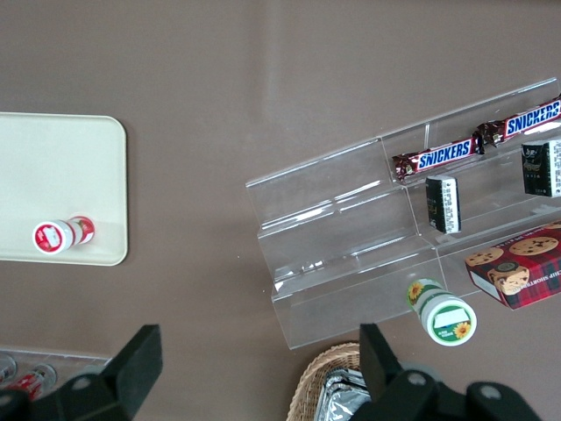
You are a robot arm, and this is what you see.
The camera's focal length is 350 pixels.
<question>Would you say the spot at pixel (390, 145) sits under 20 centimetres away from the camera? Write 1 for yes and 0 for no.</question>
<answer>0</answer>
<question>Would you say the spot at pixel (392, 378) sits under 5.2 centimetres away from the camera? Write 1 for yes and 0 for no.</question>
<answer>0</answer>
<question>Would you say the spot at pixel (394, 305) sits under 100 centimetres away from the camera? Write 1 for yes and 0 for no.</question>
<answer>1</answer>
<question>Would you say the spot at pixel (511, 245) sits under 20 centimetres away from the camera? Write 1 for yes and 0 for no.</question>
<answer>0</answer>
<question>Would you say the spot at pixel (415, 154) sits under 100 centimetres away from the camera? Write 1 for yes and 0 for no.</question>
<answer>1</answer>
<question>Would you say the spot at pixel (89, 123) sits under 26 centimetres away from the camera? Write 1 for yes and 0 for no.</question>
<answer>0</answer>
